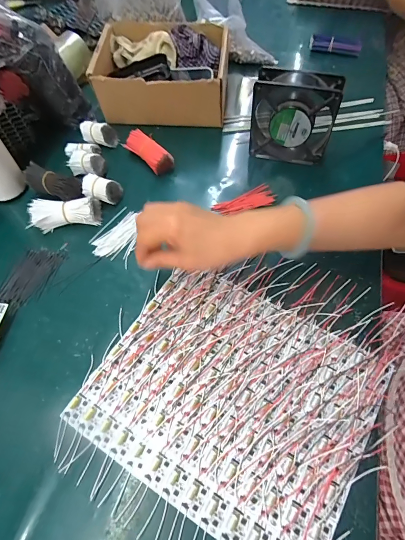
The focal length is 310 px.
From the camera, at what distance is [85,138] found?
55.7 cm

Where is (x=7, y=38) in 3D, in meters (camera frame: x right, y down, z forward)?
(-0.263, -0.309, 0.461)

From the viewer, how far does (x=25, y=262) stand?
44.3 centimetres

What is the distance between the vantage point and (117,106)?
0.555 meters

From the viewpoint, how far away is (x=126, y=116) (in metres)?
0.571

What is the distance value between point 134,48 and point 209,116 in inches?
7.28

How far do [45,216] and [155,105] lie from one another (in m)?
0.263

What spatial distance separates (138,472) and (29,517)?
4.26 inches

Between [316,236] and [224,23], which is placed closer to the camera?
[316,236]

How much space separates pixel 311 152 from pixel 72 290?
1.363 feet

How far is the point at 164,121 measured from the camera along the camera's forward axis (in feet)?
1.895

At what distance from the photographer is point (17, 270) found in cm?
43.6

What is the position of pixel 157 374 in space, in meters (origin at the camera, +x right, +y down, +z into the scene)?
(-0.052, 0.122, 0.347)

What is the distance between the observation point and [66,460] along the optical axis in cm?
30.2

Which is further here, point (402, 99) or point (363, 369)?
point (402, 99)

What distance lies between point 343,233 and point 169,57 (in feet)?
1.499

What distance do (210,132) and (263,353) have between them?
1.370 feet

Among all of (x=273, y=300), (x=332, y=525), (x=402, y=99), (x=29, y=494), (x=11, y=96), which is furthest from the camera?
(x=402, y=99)

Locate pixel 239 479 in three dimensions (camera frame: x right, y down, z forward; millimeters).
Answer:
(37, 209, 285)

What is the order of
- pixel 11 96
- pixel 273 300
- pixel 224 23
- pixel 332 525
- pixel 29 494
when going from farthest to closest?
pixel 224 23, pixel 11 96, pixel 273 300, pixel 29 494, pixel 332 525

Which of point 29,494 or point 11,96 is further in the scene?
point 11,96

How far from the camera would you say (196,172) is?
530 mm

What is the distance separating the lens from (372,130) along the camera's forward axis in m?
0.561
